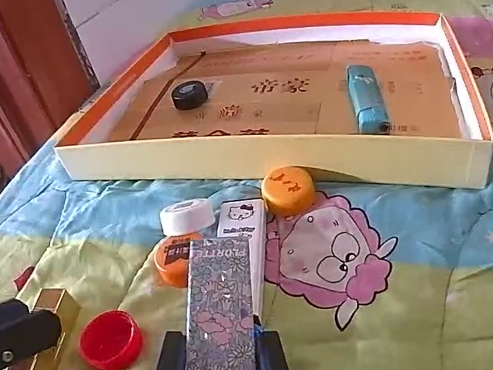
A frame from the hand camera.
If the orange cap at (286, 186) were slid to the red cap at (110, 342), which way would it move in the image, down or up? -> down
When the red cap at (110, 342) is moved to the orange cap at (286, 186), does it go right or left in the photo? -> right
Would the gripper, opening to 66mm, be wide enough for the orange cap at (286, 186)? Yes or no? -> Yes.
